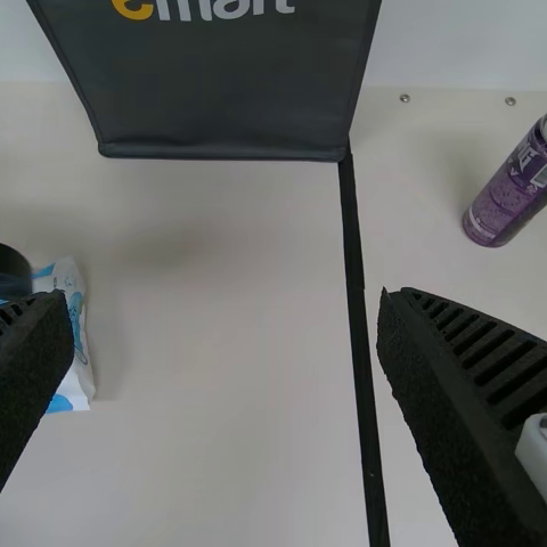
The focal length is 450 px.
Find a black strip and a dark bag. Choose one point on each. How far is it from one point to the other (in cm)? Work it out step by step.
Black strip: at (376, 479), depth ~ 39.3 cm
Dark bag: at (179, 79), depth ~ 44.4 cm
Difference across the image ~ 41.8 cm
Depth difference = 44.4 - 39.3 = 5.1 cm
Straight-line distance = sqrt(difference across the image**2 + depth difference**2) = sqrt(41.8**2 + 5.1**2) = 42.1 cm
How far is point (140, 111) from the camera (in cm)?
48.3
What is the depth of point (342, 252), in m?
0.49
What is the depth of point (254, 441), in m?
0.41
